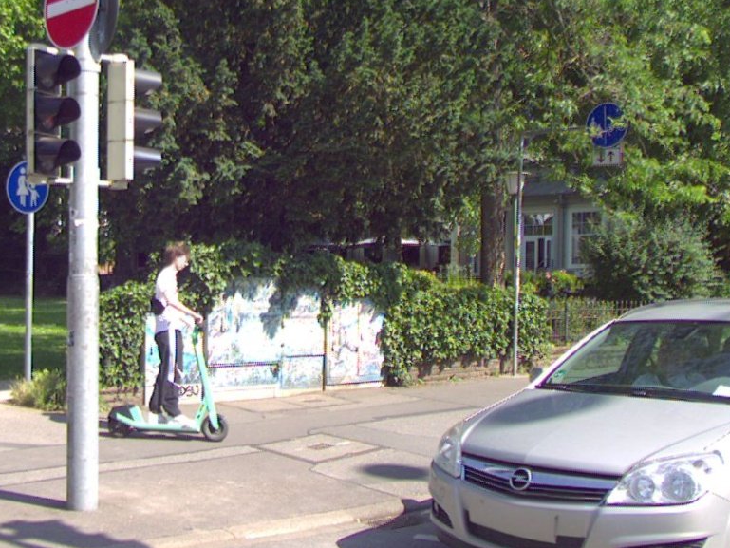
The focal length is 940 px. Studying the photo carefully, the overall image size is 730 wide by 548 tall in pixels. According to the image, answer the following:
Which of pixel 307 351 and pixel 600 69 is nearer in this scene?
pixel 307 351

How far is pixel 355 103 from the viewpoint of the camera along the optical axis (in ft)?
37.2

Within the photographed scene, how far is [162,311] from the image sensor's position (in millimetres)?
9127

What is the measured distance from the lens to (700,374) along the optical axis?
6.78 m

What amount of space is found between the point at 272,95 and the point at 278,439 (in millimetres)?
4709

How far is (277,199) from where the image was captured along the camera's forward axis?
12985 millimetres

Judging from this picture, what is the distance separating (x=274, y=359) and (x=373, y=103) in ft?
10.7

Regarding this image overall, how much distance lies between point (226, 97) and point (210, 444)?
4463 mm

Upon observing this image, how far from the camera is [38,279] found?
68794 millimetres

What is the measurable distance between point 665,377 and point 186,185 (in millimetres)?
6166

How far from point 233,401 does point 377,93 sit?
389cm

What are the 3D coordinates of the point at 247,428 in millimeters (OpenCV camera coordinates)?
(-1184, 1506, 9468)

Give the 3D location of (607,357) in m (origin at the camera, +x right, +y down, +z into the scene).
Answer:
(1.45, 0.50, 6.27)

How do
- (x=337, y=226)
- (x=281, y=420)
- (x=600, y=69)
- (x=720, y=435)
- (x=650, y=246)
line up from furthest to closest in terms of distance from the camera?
(x=650, y=246) → (x=600, y=69) → (x=337, y=226) → (x=281, y=420) → (x=720, y=435)

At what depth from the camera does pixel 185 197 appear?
37.3ft

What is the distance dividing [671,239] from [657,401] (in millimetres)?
13882

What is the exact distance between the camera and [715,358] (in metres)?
6.98

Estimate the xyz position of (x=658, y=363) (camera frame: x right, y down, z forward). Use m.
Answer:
(1.95, 0.59, 7.03)

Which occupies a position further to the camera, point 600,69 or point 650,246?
point 650,246

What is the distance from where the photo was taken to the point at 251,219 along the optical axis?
41.7ft

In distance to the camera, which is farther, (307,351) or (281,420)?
(307,351)

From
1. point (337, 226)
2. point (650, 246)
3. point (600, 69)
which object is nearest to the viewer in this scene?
point (337, 226)

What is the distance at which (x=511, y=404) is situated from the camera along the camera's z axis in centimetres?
596
